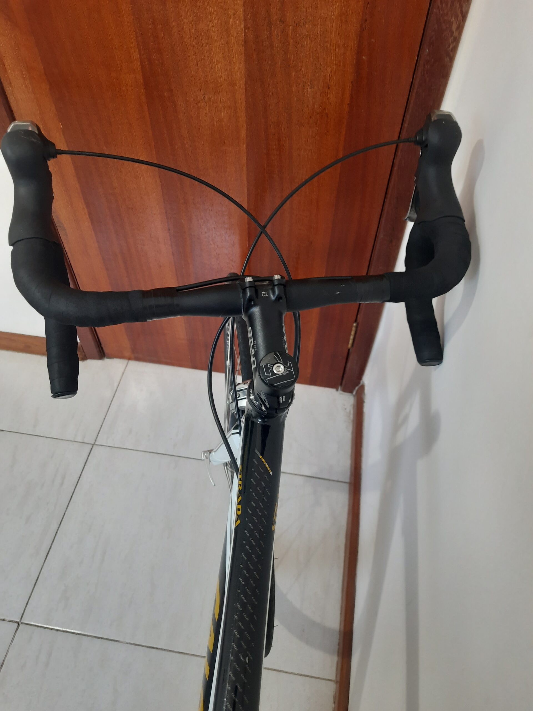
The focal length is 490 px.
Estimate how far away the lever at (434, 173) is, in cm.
55.2
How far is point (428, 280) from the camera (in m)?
0.52
